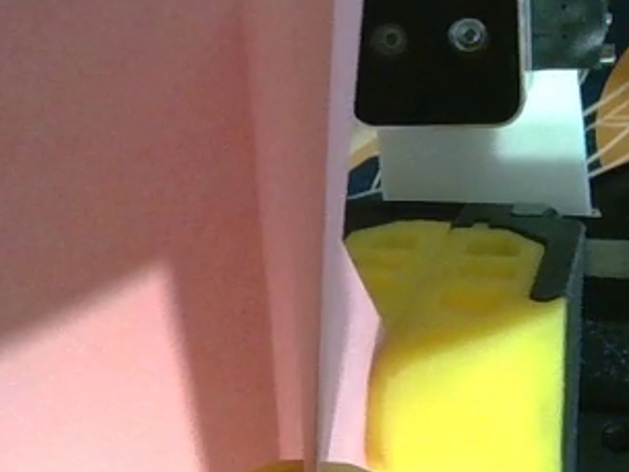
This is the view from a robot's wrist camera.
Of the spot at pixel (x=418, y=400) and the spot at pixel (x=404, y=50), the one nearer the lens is the spot at pixel (x=418, y=400).
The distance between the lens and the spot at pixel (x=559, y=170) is 20 cm.
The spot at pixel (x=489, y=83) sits 19 cm from the camera.
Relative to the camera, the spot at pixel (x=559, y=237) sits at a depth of 16 cm.
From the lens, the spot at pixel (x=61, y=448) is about 15 cm away.
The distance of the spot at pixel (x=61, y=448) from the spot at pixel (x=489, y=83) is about 12 cm.
